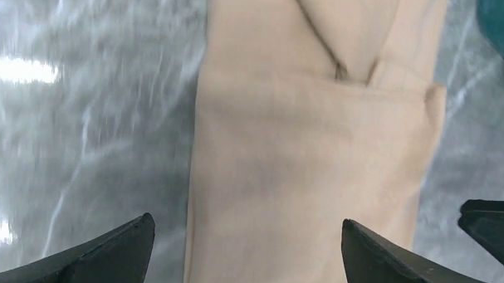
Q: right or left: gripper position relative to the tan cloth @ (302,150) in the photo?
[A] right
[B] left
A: B
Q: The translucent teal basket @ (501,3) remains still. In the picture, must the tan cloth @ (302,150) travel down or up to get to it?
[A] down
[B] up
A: B
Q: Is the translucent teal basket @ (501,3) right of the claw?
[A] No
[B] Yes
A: B
